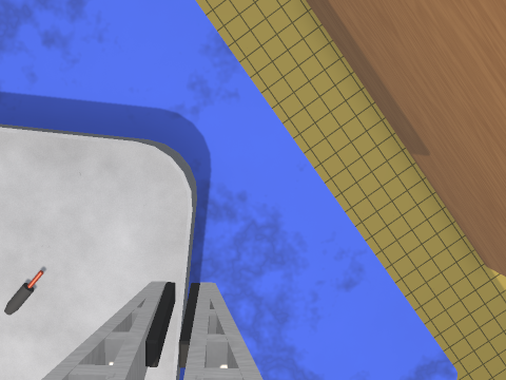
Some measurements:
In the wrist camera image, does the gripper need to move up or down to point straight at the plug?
Down
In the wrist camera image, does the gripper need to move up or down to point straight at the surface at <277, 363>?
Down
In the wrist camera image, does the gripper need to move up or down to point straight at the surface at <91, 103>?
Up
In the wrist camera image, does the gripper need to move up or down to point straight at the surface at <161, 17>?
Up
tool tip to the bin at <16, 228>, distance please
32 cm
